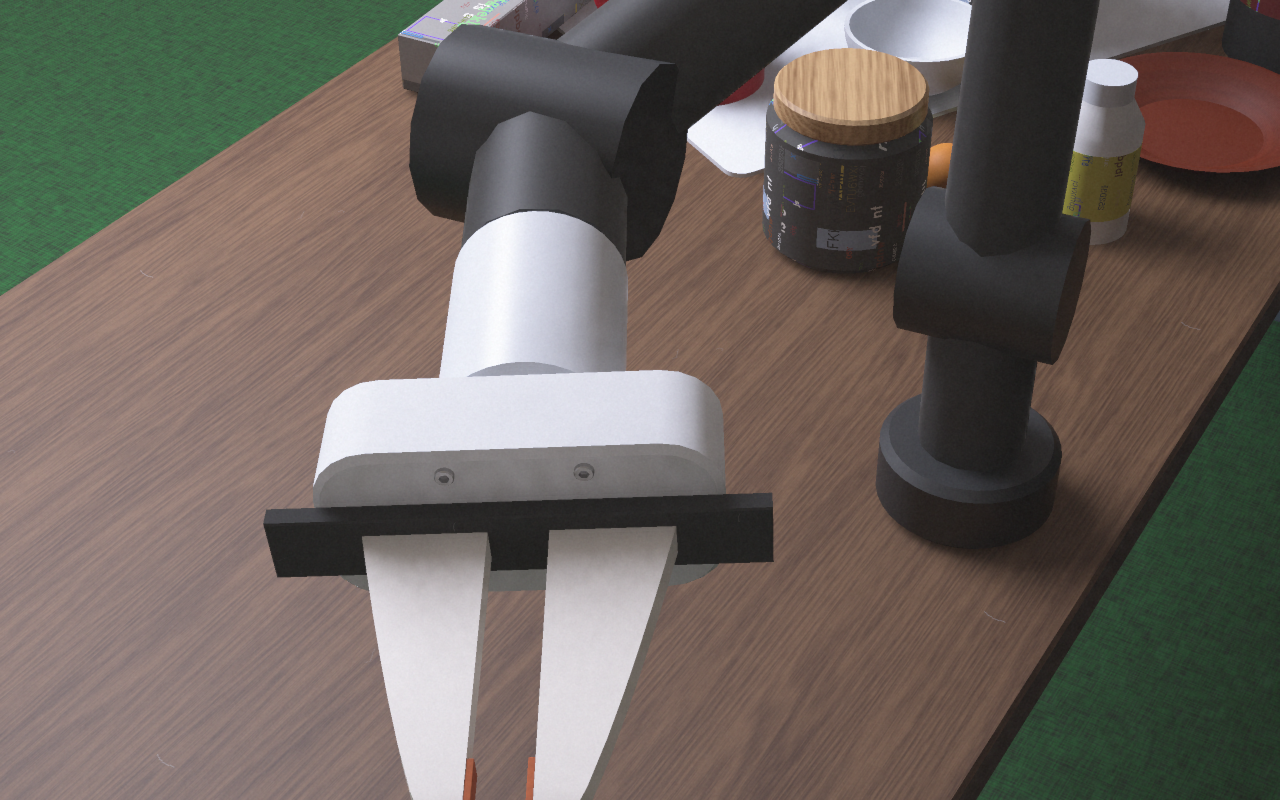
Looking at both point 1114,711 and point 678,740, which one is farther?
point 1114,711

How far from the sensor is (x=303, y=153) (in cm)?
113.0

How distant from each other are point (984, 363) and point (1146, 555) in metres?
1.233

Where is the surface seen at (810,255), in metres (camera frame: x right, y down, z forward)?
(0.092, -0.078, 1.018)

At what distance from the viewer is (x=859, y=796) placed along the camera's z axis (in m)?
0.744

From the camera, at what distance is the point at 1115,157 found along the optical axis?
3.319 feet

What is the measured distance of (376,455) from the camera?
456 mm

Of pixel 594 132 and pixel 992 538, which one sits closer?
pixel 594 132

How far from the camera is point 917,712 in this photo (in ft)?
2.552

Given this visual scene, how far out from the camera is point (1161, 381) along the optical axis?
0.950m

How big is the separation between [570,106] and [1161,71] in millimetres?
707

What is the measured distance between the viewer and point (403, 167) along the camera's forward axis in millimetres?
1117

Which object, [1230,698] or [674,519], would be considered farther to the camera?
[1230,698]

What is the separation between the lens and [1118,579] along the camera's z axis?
1938 mm

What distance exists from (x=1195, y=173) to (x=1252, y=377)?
3.846ft

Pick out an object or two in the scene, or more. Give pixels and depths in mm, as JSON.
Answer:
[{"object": "bowl", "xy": [915, 35], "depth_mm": 1204}, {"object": "jar", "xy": [845, 158], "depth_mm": 975}]

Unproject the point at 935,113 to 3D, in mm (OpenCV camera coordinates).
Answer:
(181, -175, 1155)

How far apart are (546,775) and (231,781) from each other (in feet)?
1.248
